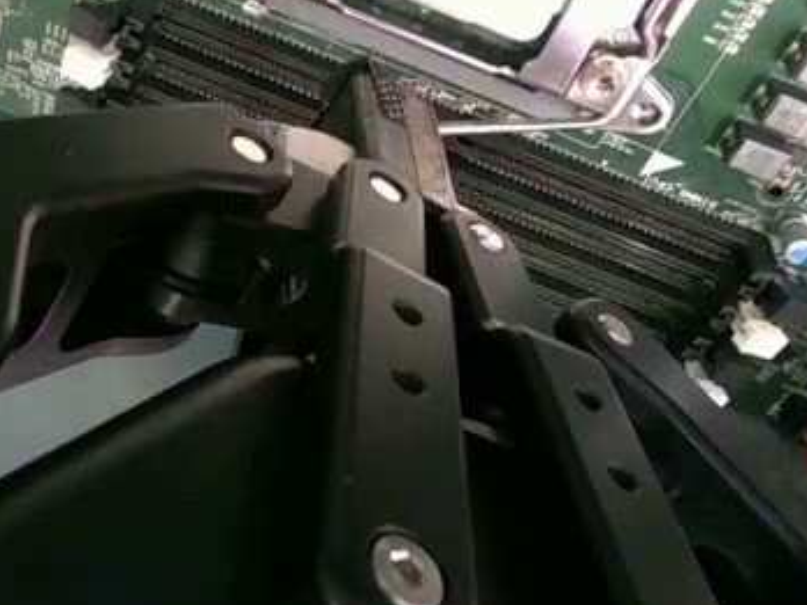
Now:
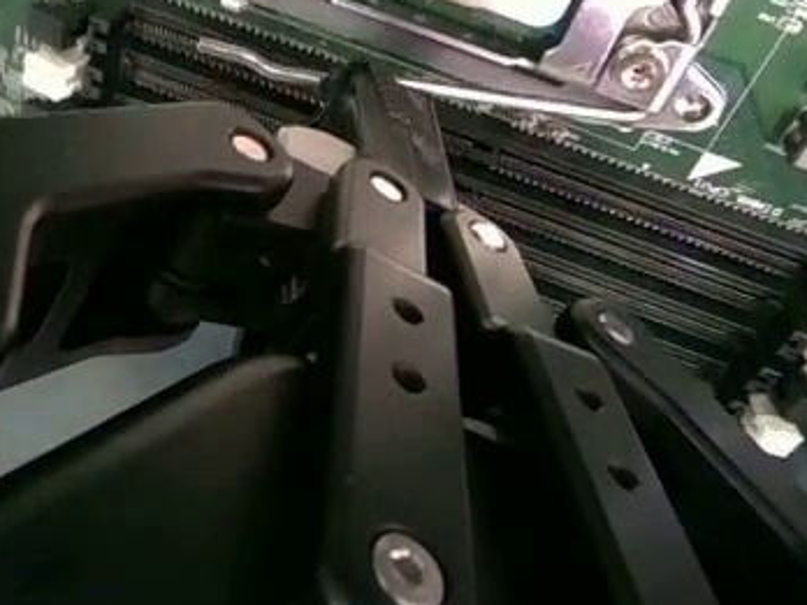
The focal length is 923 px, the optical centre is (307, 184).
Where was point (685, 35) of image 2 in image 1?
[643, 53]
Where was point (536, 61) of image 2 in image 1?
[517, 70]
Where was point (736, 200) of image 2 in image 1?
[679, 194]
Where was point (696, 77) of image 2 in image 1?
[650, 88]
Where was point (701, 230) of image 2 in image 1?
[649, 219]
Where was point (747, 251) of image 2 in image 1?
[687, 238]
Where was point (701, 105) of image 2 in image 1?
[652, 112]
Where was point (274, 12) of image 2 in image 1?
[288, 18]
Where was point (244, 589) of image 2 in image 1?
on the gripper
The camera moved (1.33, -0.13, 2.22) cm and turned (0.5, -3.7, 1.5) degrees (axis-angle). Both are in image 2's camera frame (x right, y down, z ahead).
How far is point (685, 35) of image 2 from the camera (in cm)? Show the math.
In image 1: (643, 53)
Lens distortion: small
With the camera's turn undone = (643, 53) rotated by (-0.5, 3.7, -1.5) degrees = (708, 48)
Shift in x = 708 - 685 = 23 px
Pixels from centre = 708 - 307 = 401 px
Depth = (focal length · move right - pixels from centre · move ahead) / shift = (923 · 1.33 - 401 · 2.22) / 23 = (1227.59 - 890.22) / 23 = 337.37 / 23 = 14.7 cm
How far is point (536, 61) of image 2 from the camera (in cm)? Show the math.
In image 1: (517, 70)
Lens distortion: small
With the camera's turn undone = (517, 70) rotated by (-0.5, 3.7, -1.5) degrees = (577, 70)
Shift in x = 577 - 536 = 41 px
Pixels from centre = 577 - 307 = 270 px
Depth = (focal length · move right - pixels from centre · move ahead) / shift = (923 · 1.33 - 270 · 2.22) / 41 = (1227.59 - 599.4) / 41 = 628.19 / 41 = 15.3 cm
